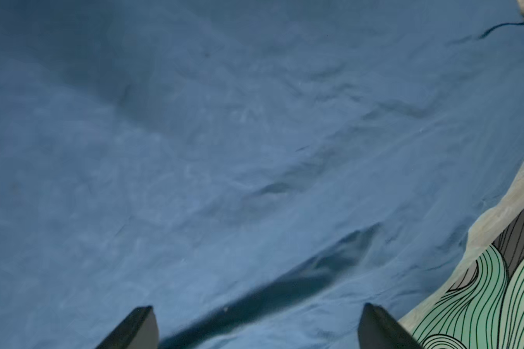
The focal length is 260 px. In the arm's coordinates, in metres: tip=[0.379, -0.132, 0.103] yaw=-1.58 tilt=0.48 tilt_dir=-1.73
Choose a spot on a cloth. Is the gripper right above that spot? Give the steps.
Cloth: at (223, 130)
Going straight down, the gripper lands at: (190, 186)
Offset right in the picture ≈ 0.024 m
Offset up in the picture ≈ 0.031 m
Picture right, in the arm's axes = (cos(yaw), sin(yaw)) = (cos(-1.58), sin(-1.58)) = (-0.009, -1.000)
Picture up, in the arm's axes = (-sin(yaw), cos(yaw)) = (1.000, -0.009)
Move = offset right × picture right + offset up × picture up = 0.024 × (-0.009, -1.000) + 0.031 × (1.000, -0.009) = (0.031, -0.024) m
Goal = tip + move = (0.379, -0.132) + (0.031, -0.024) = (0.410, -0.156) m
Length of the move = √(0.031² + (-0.024)²) = 0.039 m
Lined up (within 0.02 m)? 0.039 ≥ 0.02, so no
